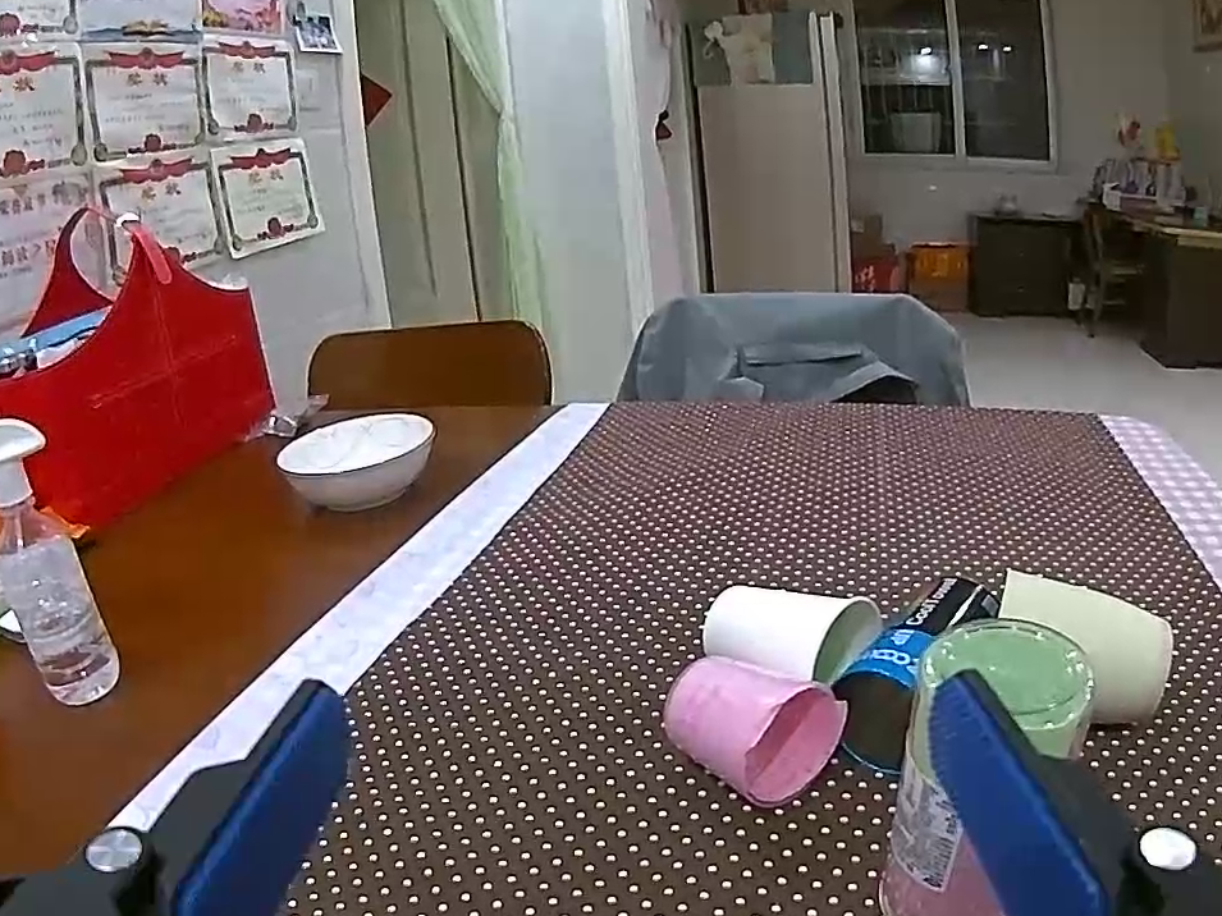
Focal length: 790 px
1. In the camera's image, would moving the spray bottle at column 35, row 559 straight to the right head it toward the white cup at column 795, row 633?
yes
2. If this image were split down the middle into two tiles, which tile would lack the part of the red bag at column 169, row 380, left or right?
right
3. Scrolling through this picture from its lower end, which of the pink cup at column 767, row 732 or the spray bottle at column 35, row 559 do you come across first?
the pink cup
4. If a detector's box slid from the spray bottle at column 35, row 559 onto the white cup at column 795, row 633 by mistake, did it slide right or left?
right
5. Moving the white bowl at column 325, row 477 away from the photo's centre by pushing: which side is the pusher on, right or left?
right
